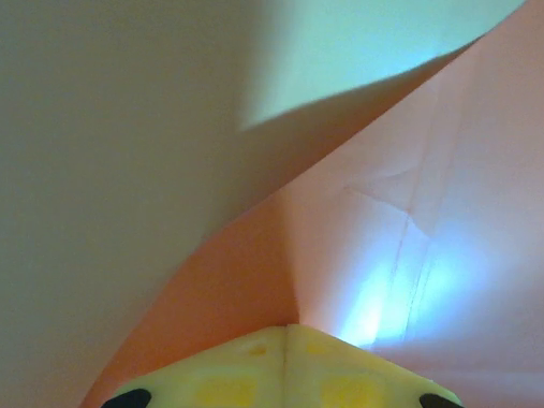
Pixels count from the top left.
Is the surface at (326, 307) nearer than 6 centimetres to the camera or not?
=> No
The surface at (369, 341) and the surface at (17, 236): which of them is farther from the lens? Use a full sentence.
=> Between the surface at (17, 236) and the surface at (369, 341), the one that lies farther from the camera is the surface at (369, 341).
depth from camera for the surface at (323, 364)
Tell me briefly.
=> The surface at (323, 364) sits 7.3 centimetres from the camera.
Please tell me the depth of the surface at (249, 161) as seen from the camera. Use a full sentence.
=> From the lens, the surface at (249, 161) is about 7.7 centimetres away.
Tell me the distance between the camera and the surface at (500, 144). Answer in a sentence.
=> The camera's distance to the surface at (500, 144) comes out to 8.6 centimetres.
